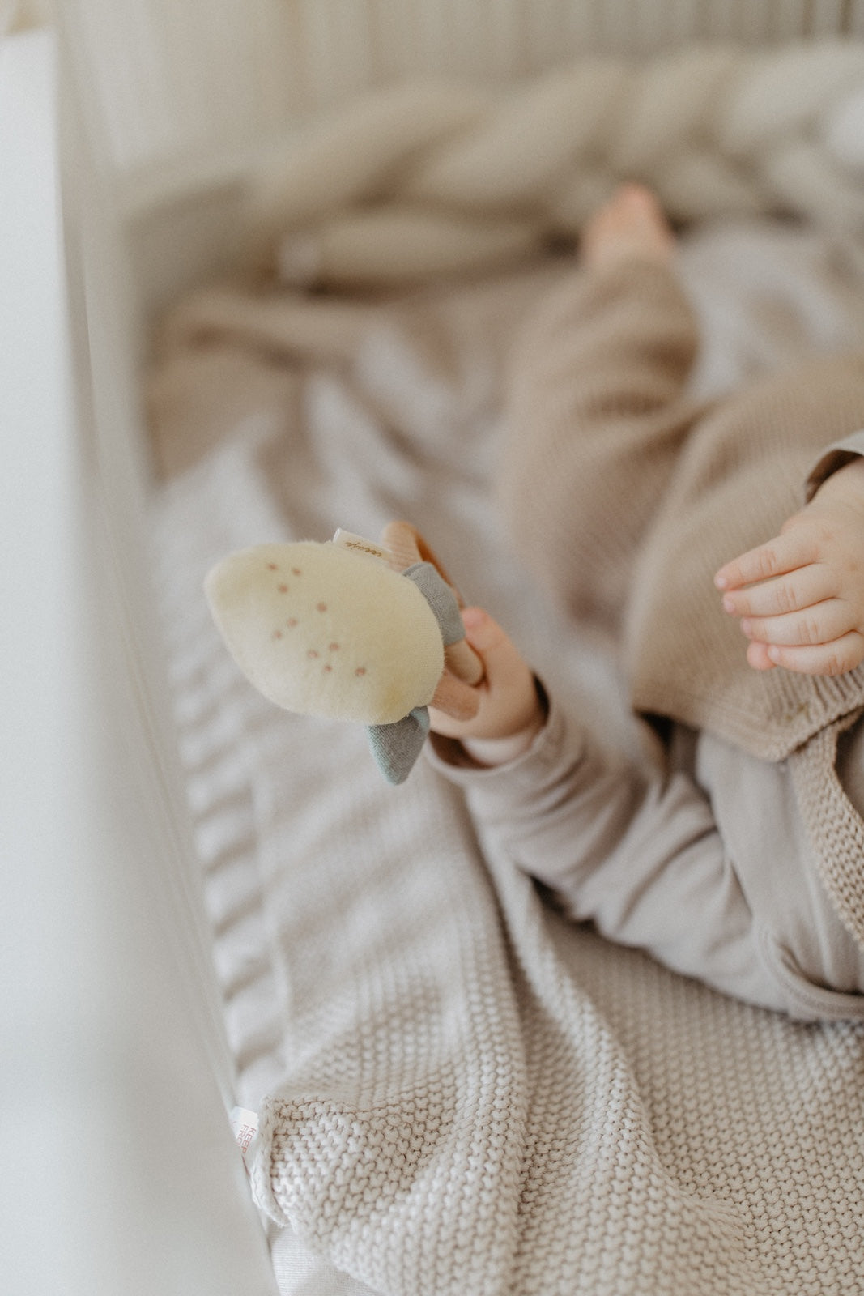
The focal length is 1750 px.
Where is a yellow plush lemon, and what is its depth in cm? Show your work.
Location: (326, 632)
Edge pixels: (207, 577), (438, 678)
Size in pixels = √((438 - 207)² + (678 - 577)²) = 252 px
Real size ≈ 8.5 cm
Depth = focal length · real size / size in pixels = 1750 · 8.5 / 252 = 59.0 cm
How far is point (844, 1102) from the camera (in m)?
0.716
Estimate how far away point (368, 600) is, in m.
0.603
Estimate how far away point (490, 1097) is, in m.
0.683
